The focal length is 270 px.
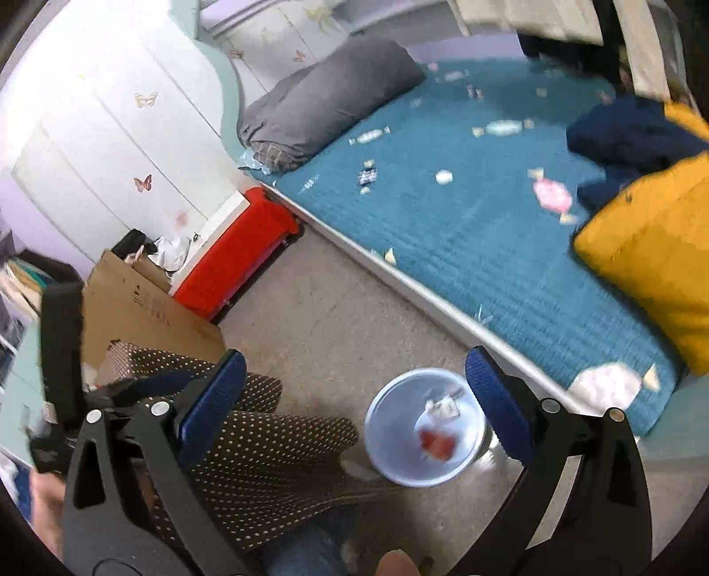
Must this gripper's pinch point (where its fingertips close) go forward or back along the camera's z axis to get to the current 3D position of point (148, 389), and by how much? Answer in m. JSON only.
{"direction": "forward", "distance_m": 0.037}

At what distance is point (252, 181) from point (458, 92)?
1298mm

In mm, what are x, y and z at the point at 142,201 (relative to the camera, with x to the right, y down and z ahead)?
(-1284, -429, 1225)

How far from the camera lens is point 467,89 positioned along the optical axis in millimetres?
805

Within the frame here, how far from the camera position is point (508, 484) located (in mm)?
462

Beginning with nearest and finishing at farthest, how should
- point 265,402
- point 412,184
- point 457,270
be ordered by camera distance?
point 457,270, point 265,402, point 412,184

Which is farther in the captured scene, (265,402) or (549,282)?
(265,402)

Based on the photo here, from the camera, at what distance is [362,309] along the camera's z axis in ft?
3.42

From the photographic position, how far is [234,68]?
45.53 inches

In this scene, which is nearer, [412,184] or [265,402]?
[265,402]

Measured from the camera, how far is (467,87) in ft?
2.68

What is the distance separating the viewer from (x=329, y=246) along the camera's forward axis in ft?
4.50

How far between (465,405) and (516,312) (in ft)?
1.35

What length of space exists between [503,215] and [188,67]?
1.74 m

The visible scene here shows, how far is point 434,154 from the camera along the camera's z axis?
649 millimetres

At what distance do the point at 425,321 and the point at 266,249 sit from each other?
97.6 centimetres

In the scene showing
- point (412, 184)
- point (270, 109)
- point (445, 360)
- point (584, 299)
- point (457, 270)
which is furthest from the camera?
point (270, 109)

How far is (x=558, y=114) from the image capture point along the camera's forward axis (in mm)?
494

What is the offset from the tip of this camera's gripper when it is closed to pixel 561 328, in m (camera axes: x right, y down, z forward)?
(0.268, 0.036, 0.150)

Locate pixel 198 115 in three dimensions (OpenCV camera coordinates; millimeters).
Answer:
(-915, -919, 1198)

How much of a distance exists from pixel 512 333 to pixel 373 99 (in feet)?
3.59

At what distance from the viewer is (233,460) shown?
0.24m

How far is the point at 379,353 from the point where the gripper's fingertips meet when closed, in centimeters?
81.1

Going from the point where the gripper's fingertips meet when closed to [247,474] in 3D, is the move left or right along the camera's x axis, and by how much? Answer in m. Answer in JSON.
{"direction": "left", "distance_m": 0.138}

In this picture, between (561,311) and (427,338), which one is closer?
(561,311)

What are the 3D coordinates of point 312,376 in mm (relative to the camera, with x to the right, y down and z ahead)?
(-164, 392, 974)

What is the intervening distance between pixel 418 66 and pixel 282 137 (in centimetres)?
76.5
